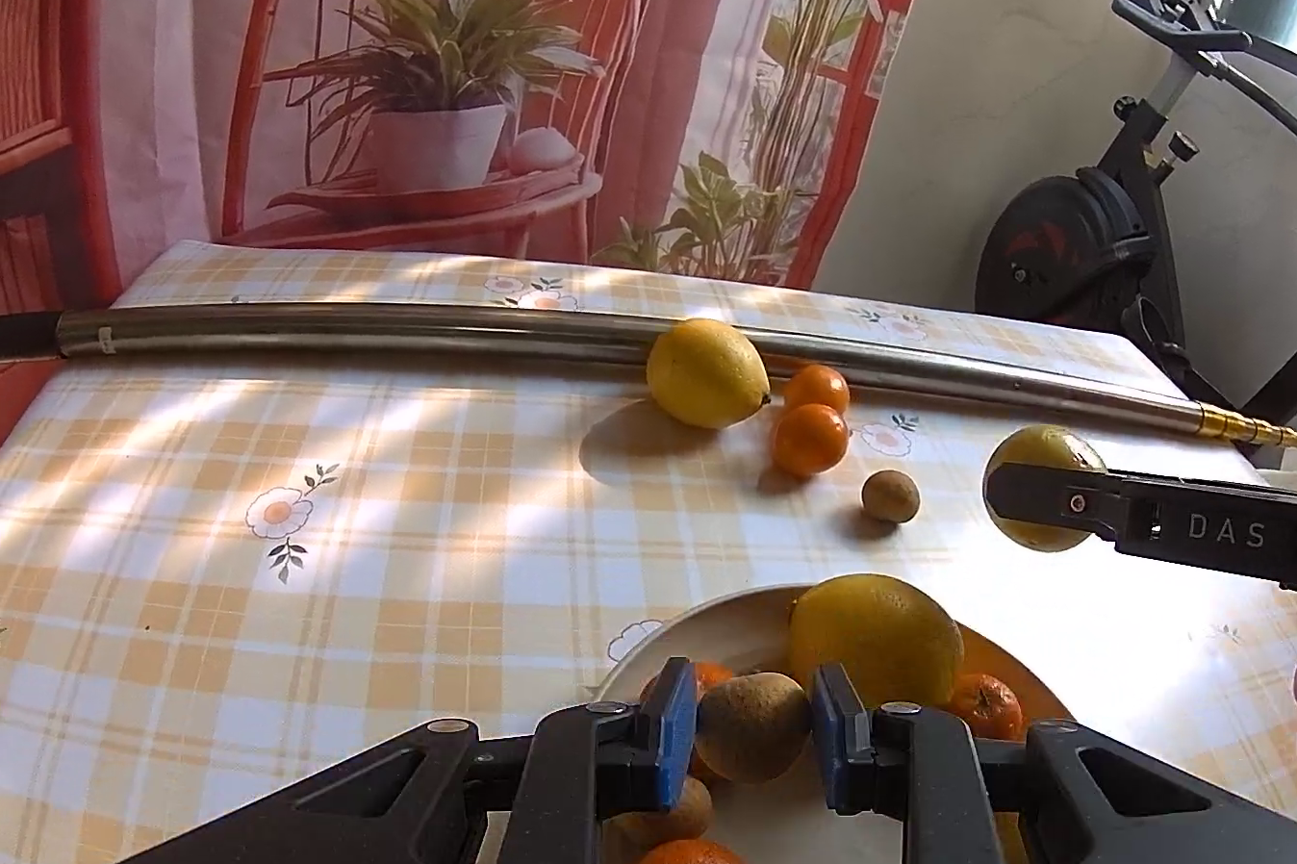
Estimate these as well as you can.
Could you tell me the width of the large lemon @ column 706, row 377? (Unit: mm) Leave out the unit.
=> 57
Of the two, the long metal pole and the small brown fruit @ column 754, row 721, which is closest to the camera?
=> small brown fruit
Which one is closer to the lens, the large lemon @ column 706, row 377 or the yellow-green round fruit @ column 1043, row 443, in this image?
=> yellow-green round fruit
